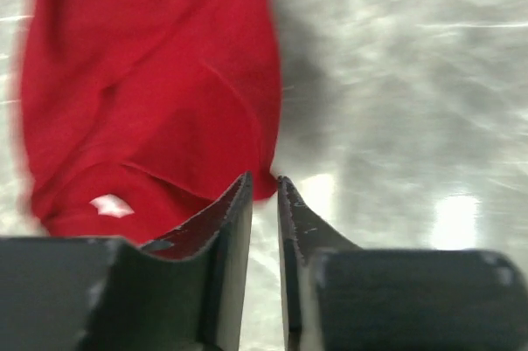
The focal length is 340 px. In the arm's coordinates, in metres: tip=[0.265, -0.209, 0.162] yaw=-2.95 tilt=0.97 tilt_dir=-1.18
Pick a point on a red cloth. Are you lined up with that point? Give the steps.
Red cloth: at (150, 88)
Spot straight below the gripper: (322, 175)
Error right in the picture ≈ -0.169 m
Error up in the picture ≈ 0.083 m
Picture right, in the arm's axes = (cos(yaw), sin(yaw)) = (cos(-2.95), sin(-2.95)) = (-0.982, -0.190)
Picture up, in the arm's axes = (-sin(yaw), cos(yaw)) = (0.190, -0.982)
Move = error right * picture right + error up * picture up = -0.169 * (-0.982, -0.190) + 0.083 * (0.190, -0.982) = (0.182, -0.049) m
New position = tip + move = (0.265, -0.209) + (0.182, -0.049) = (0.447, -0.258) m
Length of the move = sqrt(0.182^2 + (-0.049)^2) = 0.188 m
Lined up (within 0.02 m)? 0.188 >= 0.02, so no
